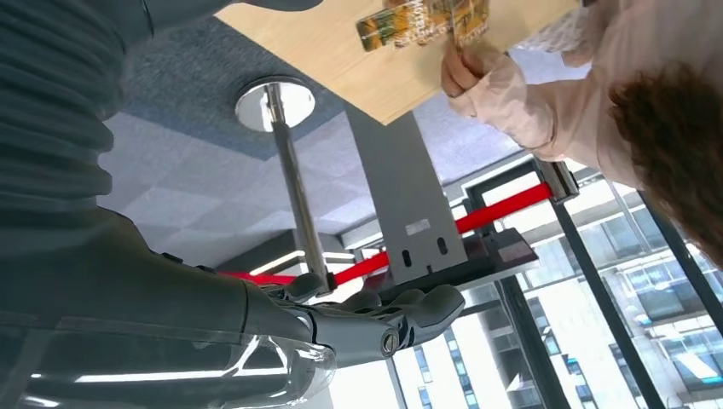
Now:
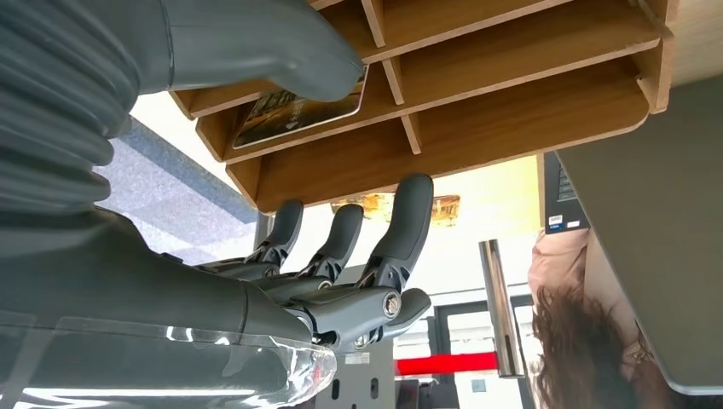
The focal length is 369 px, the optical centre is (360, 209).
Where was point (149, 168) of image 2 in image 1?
[156, 132]
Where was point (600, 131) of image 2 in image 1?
out of view
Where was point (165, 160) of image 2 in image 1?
[168, 119]
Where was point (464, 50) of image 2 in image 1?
out of view
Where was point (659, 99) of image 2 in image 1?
out of view
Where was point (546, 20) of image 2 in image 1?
out of view
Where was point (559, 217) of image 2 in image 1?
out of view
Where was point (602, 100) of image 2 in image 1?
out of view
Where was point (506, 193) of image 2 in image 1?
out of view
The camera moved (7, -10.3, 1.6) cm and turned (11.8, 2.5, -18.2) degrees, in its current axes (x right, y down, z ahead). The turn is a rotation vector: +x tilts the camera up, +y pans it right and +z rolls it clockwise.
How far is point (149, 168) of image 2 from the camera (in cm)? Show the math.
Same point in image 1: (156, 132)
Lens distortion: small
With the camera's turn undone = (156, 132) rotated by (-11.8, -2.5, 18.2) degrees = (165, 146)
Shift in y = 146 − 168 = -22 px
Pixels from centre = 146 − 209 = -63 px
Depth = (focal length × move down − pixels from centre × move ahead) ÷ shift = (369 × (-10.3) − (-63) × 1.6) ÷ (-22) = (-3800.7 − (-100.8)) ÷ (-22) = -3699.9 ÷ (-22) = 168.2 cm
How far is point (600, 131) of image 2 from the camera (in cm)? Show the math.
Same point in image 1: out of view, so can't triangulate
Estimated depth ≈ 15.4 cm
